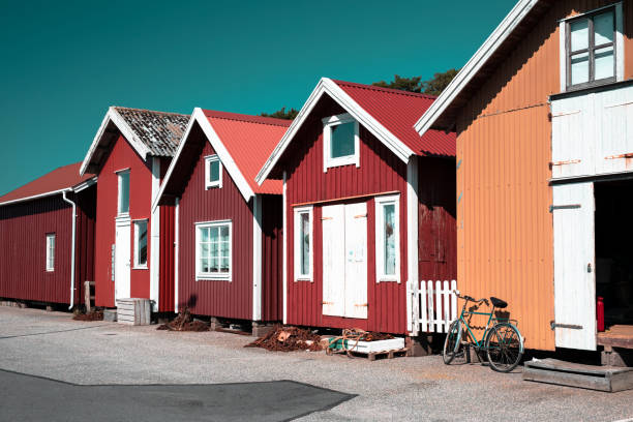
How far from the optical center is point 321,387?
11.2m

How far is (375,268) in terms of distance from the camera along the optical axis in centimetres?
1570

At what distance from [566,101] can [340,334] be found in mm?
7759

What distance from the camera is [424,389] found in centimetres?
1099

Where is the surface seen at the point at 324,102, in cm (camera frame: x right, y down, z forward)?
(18, -249, 1709)

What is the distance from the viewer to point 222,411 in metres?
9.41

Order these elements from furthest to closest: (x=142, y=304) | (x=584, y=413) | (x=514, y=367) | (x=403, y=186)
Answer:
1. (x=142, y=304)
2. (x=403, y=186)
3. (x=514, y=367)
4. (x=584, y=413)

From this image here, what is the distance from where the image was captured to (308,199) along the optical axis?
17.6 m

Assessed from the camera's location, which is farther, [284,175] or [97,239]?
[97,239]

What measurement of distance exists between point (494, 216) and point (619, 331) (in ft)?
9.29

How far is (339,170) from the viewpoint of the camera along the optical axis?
16812mm

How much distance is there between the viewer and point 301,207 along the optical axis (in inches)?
703

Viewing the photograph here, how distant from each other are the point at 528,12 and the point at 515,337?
5492 millimetres

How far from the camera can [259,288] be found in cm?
1906

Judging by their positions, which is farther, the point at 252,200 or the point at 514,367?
the point at 252,200

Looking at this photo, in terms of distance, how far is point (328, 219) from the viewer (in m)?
17.1

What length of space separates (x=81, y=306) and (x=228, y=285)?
10.2 metres

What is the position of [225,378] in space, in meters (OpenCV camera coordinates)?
(-1.48, 2.73, 12.16)

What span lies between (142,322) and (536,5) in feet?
49.6

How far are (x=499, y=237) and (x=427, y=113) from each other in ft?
8.80

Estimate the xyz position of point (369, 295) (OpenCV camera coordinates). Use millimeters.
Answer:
(1131, 1790, 15781)

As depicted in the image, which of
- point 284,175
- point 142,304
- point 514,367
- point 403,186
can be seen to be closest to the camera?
point 514,367

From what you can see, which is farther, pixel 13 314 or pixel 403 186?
pixel 13 314
